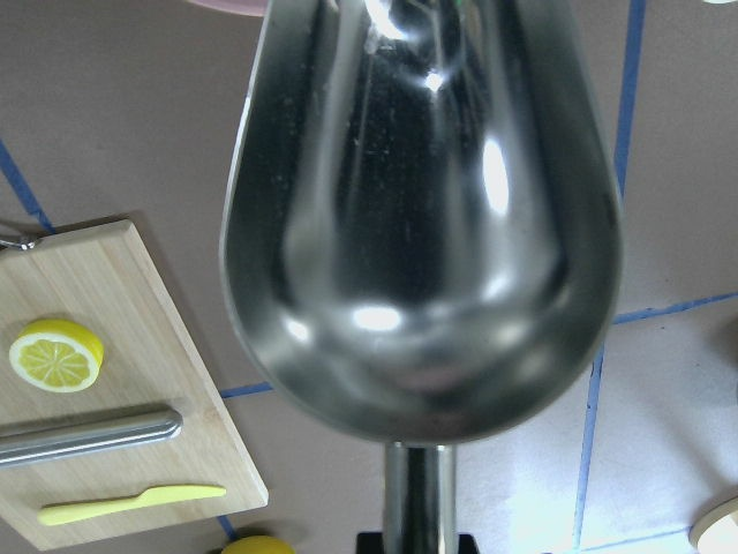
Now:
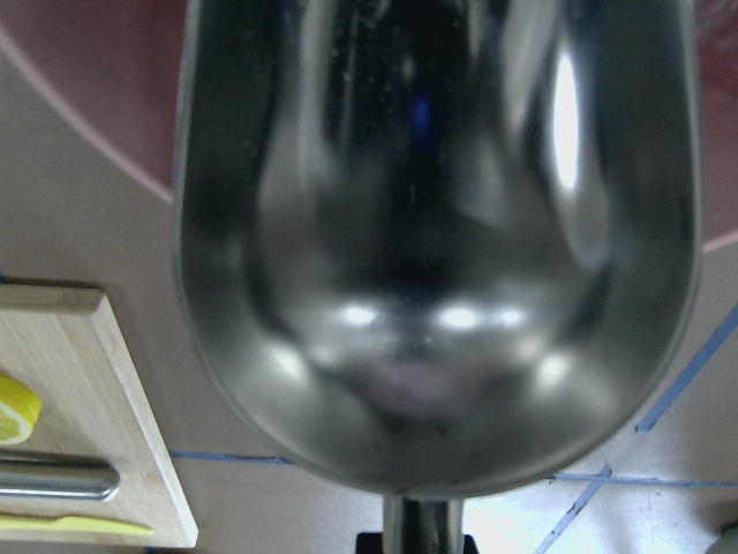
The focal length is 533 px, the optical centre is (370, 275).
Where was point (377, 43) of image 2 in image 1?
moved
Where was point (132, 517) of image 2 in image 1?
[203, 477]
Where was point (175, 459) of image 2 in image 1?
[226, 400]
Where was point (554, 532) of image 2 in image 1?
[590, 406]
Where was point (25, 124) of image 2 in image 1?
[50, 75]
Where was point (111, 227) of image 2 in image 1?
[124, 153]
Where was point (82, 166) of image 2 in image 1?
[94, 102]
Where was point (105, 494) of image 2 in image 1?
[171, 430]
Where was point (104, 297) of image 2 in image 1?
[132, 224]
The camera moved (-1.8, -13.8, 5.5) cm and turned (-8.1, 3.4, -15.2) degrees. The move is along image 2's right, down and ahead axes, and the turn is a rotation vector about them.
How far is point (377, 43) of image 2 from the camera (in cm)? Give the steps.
In image 1: it moved, so can't triangulate
Estimated depth ≈ 9.6 cm
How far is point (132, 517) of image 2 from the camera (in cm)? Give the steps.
In image 1: (203, 477)
Lens distortion: small
Corrected for the turn = (203, 477) rotated by (8.1, -3.4, 15.2) degrees = (138, 346)
Parallax in y = 346 - 517 = -171 px
Pixels from centre = 346 - 275 = 71 px
Depth = (focal length × move down - pixels from centre × move ahead) / parallax = (533 × (-13.8) - 71 × 5.5) / (-171) = (-7355.4 - 390.5) / (-171) = -7745.9 / (-171) = 45.3 cm
